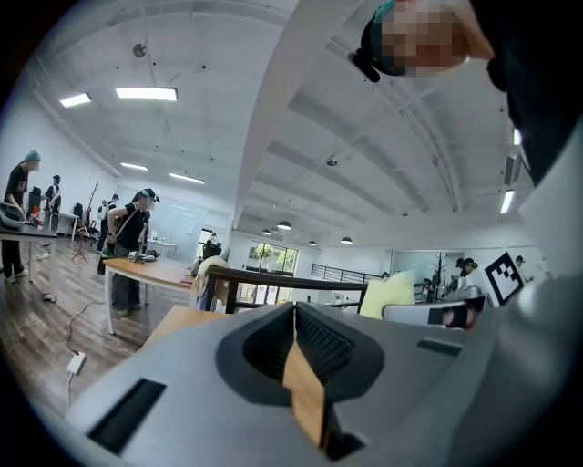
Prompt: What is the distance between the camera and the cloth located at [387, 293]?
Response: It's roughly 16.0 cm from the lens.

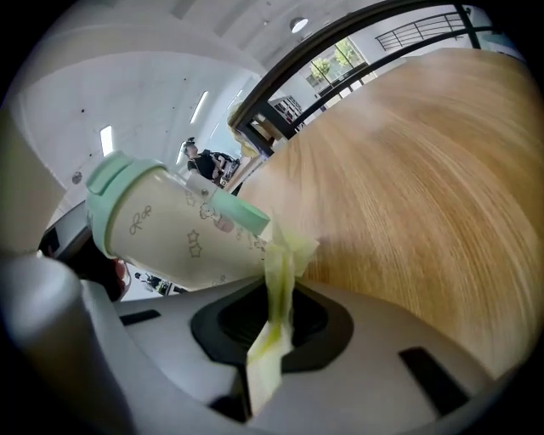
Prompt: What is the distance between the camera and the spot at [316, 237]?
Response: It's roughly 14.3 cm from the lens.

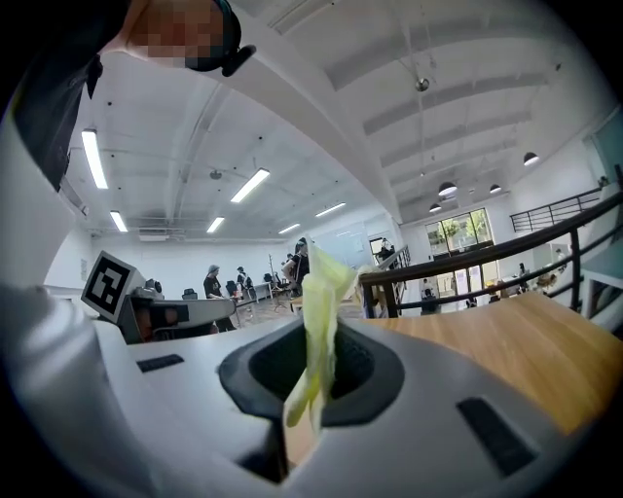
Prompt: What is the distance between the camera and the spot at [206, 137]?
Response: It's roughly 159.9 cm from the lens.

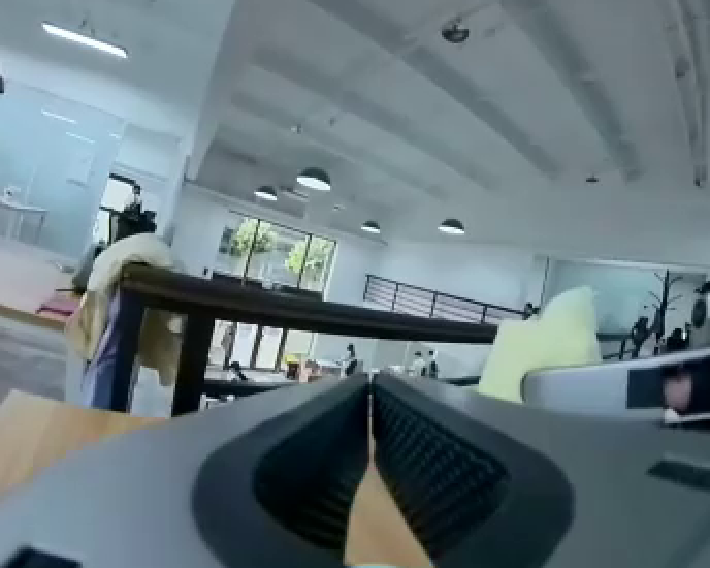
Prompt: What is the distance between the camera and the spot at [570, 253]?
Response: It's roughly 467.9 cm from the lens.

